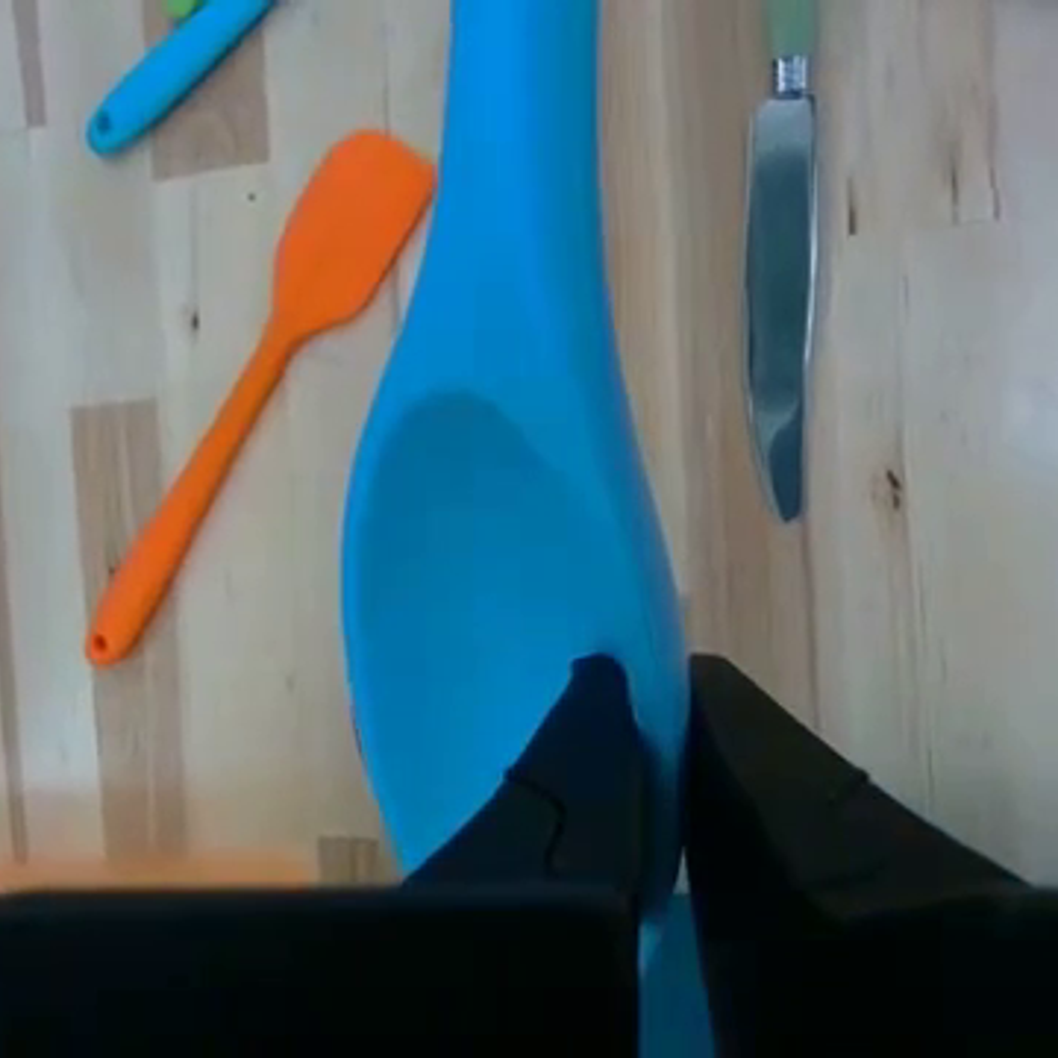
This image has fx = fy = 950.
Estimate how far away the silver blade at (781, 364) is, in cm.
26.4
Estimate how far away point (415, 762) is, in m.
0.137
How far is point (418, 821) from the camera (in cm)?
13.9
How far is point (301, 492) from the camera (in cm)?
31.4
